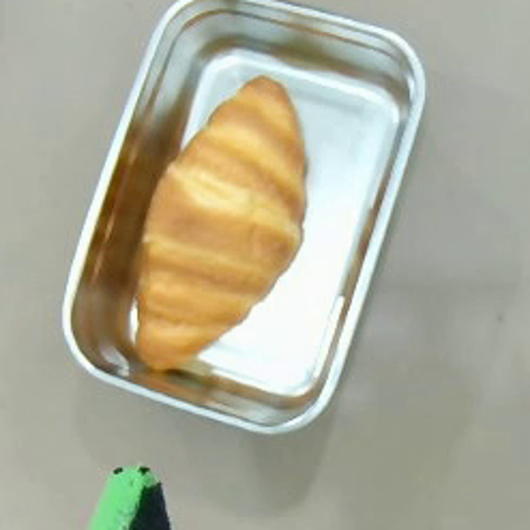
Could you tell me whether the bread seen at <224, 224> would fit into a gap 3 centimetres wide?
no
What's the physical length of the bread seen at <224, 224>? (Unit: cm) Just the number.
11.7
